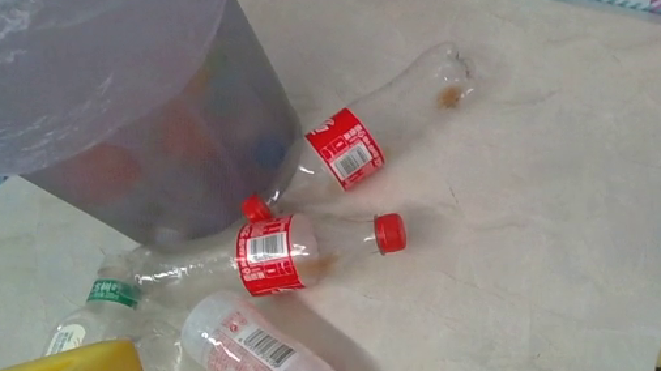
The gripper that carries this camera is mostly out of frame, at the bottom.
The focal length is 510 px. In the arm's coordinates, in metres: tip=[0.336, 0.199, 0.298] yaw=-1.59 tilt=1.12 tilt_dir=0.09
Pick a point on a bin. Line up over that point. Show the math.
Bin: at (122, 54)
Spot straight below the gripper: below the picture
Gap right in the picture: about -0.181 m
Gap up in the picture: about 0.214 m
Picture right, in the arm's axes = (cos(yaw), sin(yaw)) = (cos(-1.59), sin(-1.59)) = (-0.019, -1.000)
Picture up, in the arm's axes = (-sin(yaw), cos(yaw)) = (1.000, -0.019)
Move = gap right * picture right + gap up * picture up = -0.181 * (-0.019, -1.000) + 0.214 * (1.000, -0.019) = (0.217, 0.177) m
New position = tip + move = (0.336, 0.199) + (0.217, 0.177) = (0.553, 0.376) m
Distance to move = sqrt(0.217^2 + 0.177^2) = 0.280 m
Lined up before moving (within 0.02 m)? 0.280 >= 0.02, so no
